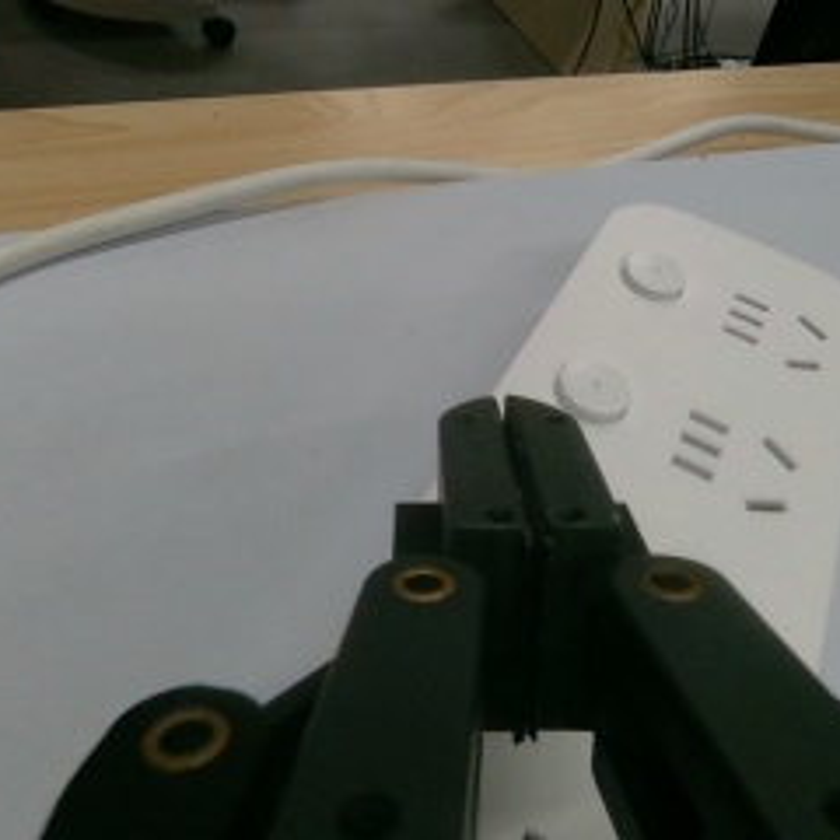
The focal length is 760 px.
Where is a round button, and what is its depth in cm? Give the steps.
Position in the image: (589, 383)
Edges: (558, 392), (628, 392)
Apparent size = 628 - 558 = 70 px
True size ≈ 1.4 cm
Depth = focal length × true size / apparent size = 760 × 1.4 / 70 = 15.2 cm
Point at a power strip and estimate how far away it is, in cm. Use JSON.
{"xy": [698, 344], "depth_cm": 16.1}
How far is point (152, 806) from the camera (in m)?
0.051
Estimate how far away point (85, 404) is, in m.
0.166
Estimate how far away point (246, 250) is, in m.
0.206
